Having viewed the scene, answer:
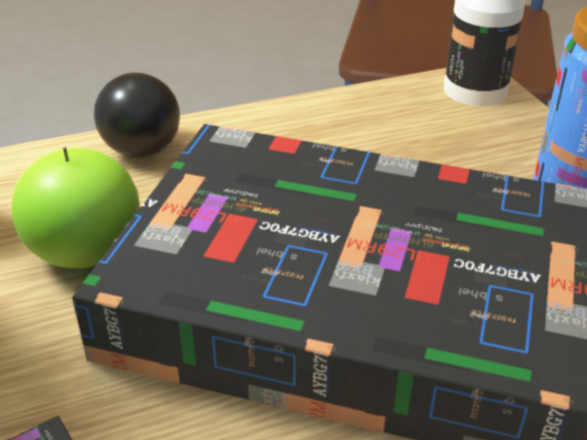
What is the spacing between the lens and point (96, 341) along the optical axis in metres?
0.46

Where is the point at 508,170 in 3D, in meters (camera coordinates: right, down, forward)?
(0.173, -0.040, 0.632)

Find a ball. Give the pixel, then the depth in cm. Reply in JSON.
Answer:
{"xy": [136, 115], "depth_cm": 59.8}

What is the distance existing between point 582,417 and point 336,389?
125mm

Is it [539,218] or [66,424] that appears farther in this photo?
[539,218]

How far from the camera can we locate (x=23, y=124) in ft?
7.49

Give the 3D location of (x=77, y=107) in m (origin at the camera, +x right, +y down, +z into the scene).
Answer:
(-0.637, -0.333, 2.361)

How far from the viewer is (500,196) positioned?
1.687ft

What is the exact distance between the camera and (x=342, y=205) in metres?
0.51

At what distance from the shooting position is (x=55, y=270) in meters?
0.54

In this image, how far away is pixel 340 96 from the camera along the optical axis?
2.375 feet

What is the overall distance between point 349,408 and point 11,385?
0.20 metres

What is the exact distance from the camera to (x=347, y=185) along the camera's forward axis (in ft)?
1.72

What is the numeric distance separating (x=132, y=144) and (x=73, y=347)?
0.606ft

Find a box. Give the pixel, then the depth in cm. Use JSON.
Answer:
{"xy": [372, 292], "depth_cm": 44.3}

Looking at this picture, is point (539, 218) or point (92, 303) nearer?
point (92, 303)

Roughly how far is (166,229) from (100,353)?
82 millimetres

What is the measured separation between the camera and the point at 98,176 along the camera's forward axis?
503mm
